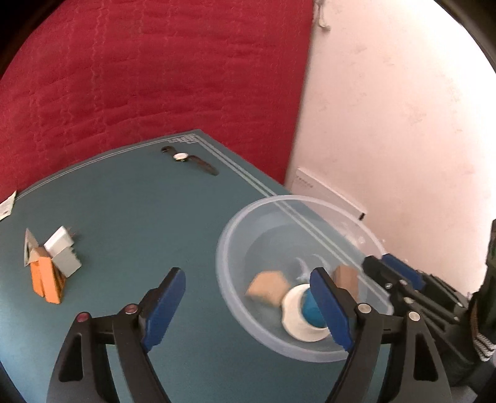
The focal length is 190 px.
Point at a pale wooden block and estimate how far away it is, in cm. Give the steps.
Position in the image: (268, 287)
Endpoints: (263, 302), (275, 270)
Size in the image = √((275 − 263)² + (302 − 270)²) = 34 px
Real size ≈ 3.6 cm
Distance from the camera = focal length × real size ÷ size in the image = 190 × 3.6 ÷ 34 = 20.1 cm
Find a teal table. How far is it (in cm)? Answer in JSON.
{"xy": [139, 210], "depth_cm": 25.9}
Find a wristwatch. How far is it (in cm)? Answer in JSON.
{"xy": [180, 156], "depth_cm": 38.5}
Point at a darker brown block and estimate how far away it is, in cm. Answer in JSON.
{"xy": [347, 277], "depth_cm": 19.9}
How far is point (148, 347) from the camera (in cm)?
5.4
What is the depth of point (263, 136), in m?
0.72
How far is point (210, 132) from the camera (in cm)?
57.4
